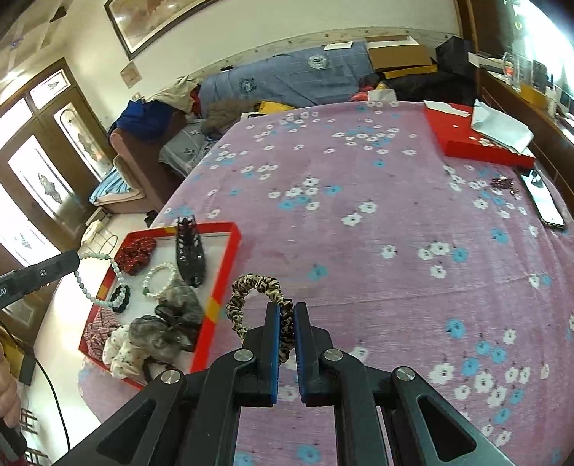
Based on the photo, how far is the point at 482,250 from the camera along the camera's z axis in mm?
227

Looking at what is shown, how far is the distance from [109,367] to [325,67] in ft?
5.723

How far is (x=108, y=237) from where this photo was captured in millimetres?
2148

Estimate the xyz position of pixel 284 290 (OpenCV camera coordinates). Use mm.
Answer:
(-3, 70, 278)

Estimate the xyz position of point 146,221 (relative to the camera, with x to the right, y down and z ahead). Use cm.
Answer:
(-120.7, -11.5, 175.3)

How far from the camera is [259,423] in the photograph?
177 millimetres

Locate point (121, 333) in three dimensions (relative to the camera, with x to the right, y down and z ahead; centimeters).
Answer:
(-23.6, 13.9, 24.8)

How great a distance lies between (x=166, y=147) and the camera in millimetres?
1564

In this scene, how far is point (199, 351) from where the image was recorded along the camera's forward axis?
226mm

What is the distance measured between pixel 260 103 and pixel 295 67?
1.211ft

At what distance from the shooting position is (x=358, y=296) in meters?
0.247

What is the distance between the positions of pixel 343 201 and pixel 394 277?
147 mm

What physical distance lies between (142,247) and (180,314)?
0.616 ft

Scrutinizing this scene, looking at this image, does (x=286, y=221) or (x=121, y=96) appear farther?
(x=121, y=96)

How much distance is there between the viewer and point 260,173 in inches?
18.36

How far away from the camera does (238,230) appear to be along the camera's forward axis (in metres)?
0.352

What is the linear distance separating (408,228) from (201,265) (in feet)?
0.949

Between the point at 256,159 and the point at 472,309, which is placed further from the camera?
the point at 256,159

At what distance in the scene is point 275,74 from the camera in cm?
141.1

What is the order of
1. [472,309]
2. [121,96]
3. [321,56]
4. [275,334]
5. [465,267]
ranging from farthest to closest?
[121,96], [321,56], [465,267], [472,309], [275,334]

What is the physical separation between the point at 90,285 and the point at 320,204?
2.548 meters

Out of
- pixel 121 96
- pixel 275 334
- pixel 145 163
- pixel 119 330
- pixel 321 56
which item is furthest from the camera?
pixel 121 96
